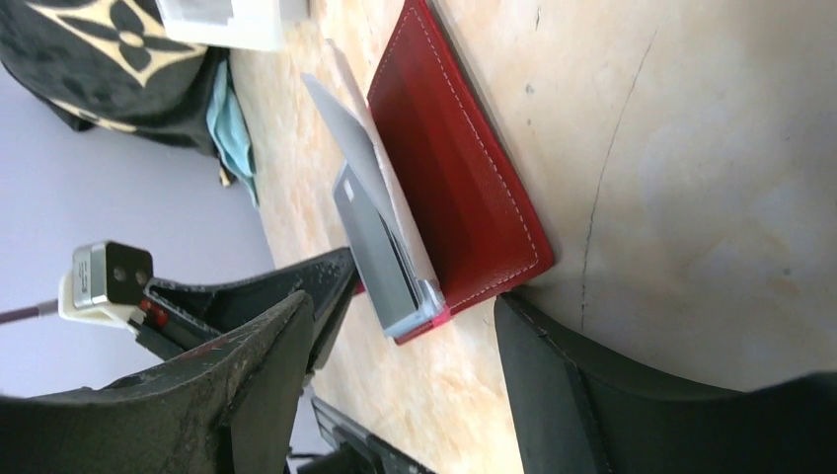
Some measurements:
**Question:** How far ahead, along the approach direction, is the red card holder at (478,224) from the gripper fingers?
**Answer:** That'd be 1.9 centimetres.

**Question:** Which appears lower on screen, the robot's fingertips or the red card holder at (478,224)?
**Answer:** The robot's fingertips are lower in the image.

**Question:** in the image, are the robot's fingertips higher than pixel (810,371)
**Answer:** Yep.

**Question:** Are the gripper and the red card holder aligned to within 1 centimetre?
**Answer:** Nope.

